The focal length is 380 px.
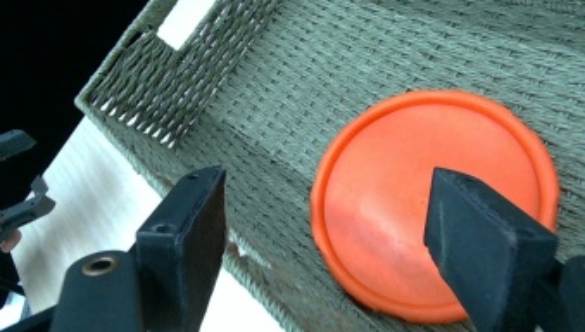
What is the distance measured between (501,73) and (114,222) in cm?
40.2

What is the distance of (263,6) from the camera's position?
386mm

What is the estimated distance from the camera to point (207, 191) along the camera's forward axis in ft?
0.288

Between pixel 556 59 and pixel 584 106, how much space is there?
3.9 cm

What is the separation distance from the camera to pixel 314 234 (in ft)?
0.846

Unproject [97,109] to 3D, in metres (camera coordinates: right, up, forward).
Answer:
(-0.168, 0.048, 0.319)

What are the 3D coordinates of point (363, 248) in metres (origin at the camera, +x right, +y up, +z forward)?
(0.046, -0.054, 0.247)

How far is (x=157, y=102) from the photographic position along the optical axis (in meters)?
0.359

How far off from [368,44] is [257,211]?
0.176 metres

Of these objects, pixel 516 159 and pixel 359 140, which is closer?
pixel 516 159

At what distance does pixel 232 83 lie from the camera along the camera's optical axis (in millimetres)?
399

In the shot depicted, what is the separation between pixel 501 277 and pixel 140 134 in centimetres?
34.2

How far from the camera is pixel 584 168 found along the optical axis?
219 mm

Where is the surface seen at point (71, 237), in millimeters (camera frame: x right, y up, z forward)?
(-269, -87, 450)

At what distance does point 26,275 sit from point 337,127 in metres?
0.441

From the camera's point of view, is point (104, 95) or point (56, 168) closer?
point (104, 95)

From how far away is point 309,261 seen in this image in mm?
281

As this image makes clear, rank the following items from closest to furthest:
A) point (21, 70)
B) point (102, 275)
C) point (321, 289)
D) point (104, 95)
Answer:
point (102, 275), point (321, 289), point (104, 95), point (21, 70)

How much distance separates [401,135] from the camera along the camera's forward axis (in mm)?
261

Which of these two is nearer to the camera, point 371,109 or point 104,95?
point 371,109

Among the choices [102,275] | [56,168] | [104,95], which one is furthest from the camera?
[56,168]

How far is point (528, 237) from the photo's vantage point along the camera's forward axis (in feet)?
0.223

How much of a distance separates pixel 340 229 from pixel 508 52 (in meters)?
0.172
